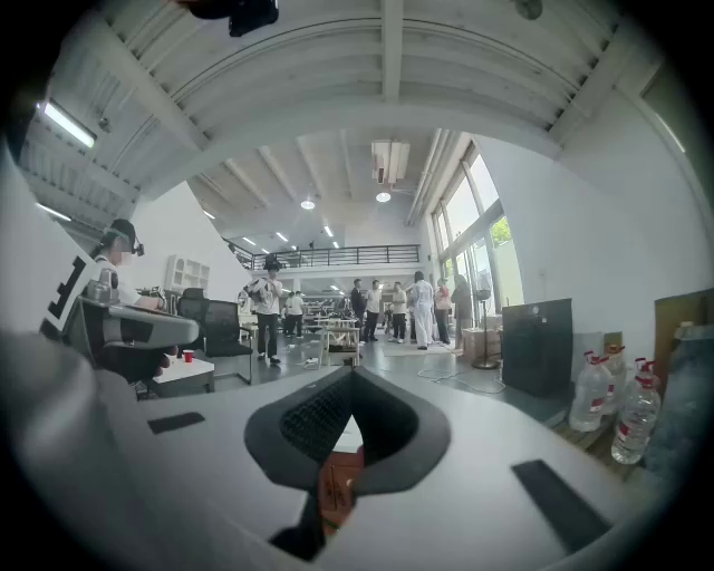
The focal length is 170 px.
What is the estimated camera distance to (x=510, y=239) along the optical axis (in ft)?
7.396

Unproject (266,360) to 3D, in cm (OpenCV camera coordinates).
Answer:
(-159.3, 136.6, 260.4)

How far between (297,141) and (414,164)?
360.7 centimetres

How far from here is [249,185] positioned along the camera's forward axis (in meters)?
5.219

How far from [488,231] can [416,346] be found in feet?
9.452

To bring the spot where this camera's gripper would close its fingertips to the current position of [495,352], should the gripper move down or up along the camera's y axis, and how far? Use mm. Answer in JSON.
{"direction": "down", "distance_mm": 1025}

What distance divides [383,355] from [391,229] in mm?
5074

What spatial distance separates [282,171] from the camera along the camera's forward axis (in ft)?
16.549

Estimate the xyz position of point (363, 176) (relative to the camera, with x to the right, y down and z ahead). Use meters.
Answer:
(0.220, -3.771, 5.402)

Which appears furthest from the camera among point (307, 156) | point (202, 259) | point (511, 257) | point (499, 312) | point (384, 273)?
point (384, 273)

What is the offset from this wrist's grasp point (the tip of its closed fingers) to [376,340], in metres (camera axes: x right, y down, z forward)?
(0.554, 1.558, 4.448)

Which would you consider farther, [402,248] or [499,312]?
[402,248]

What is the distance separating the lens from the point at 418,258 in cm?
620.8

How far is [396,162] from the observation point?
4.142 meters

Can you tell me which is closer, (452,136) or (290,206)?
(452,136)

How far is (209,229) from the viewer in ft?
11.094

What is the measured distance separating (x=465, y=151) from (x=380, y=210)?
4.156 metres

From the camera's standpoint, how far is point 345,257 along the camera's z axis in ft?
21.923

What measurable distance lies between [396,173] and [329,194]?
9.680 ft

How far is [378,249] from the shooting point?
21.367ft

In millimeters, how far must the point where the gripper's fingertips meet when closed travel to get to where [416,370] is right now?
2492

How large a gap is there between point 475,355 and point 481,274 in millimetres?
1755

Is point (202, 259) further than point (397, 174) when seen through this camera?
No

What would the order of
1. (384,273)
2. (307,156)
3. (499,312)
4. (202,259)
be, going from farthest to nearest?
(384,273) > (307,156) > (202,259) > (499,312)

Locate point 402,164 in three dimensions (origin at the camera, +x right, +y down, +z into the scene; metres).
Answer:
(1.311, -3.440, 4.218)

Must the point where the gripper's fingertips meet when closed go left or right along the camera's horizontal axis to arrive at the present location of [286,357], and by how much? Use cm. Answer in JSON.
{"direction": "left", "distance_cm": 134.4}

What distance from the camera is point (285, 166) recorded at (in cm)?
489.3
